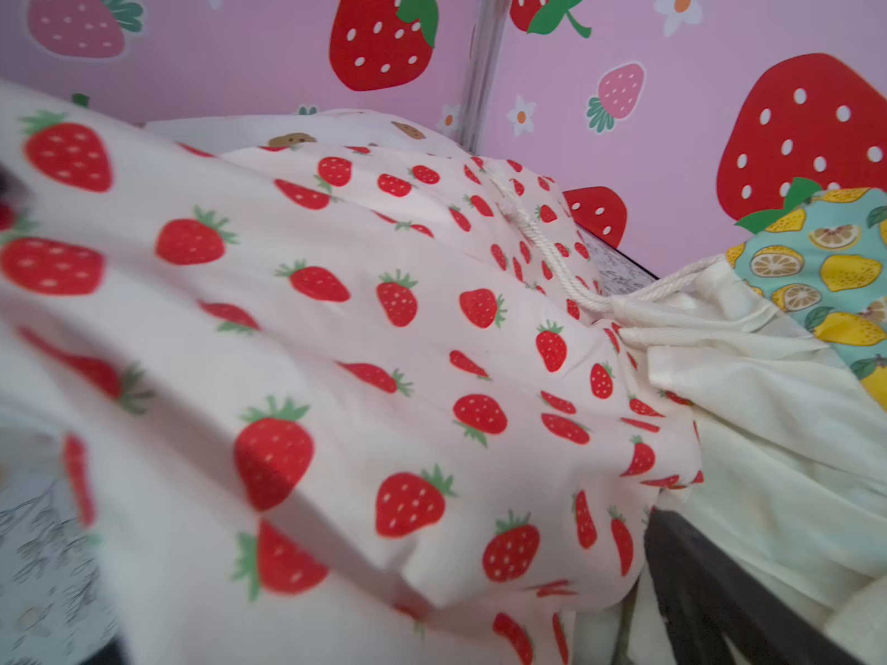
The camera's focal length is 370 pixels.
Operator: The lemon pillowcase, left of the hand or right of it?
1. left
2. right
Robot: 2
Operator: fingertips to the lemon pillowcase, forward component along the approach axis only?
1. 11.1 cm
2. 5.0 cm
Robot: 1
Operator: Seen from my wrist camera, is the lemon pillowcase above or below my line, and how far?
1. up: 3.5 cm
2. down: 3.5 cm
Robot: 1
